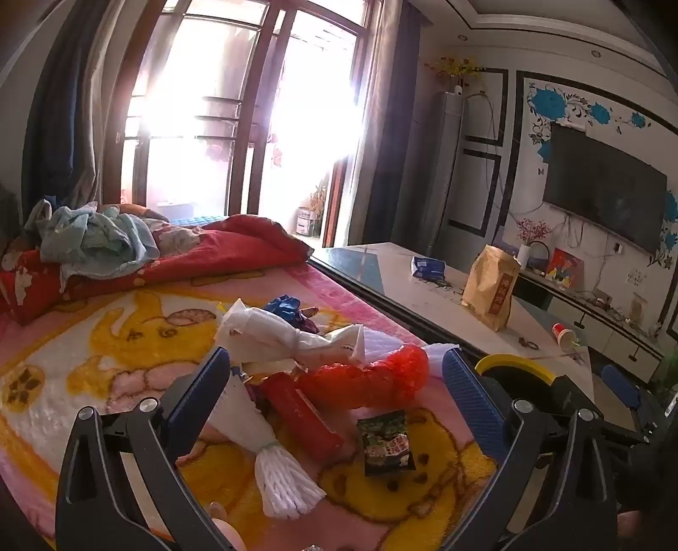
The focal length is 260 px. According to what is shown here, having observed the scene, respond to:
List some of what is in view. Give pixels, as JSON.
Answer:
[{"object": "bed", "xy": [106, 339]}]

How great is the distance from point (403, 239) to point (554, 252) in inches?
56.72

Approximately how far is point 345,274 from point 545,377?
0.788m

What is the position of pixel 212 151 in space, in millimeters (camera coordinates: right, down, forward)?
(-781, -797, 1356)

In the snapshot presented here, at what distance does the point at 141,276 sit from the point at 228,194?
4.221 feet

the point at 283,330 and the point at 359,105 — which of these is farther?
the point at 359,105

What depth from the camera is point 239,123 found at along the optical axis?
1.333m

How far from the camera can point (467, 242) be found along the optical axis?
2297 millimetres

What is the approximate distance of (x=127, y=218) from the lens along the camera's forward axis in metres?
0.438

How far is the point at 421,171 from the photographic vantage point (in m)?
2.123

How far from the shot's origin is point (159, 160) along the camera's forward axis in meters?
1.143

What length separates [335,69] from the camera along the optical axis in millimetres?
1930

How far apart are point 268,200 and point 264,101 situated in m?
1.289

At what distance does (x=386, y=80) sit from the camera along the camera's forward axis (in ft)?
5.051

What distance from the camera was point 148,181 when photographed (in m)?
1.149

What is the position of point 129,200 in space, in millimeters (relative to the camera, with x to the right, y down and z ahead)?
(-1218, -459, 1108)

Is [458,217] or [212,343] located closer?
[212,343]
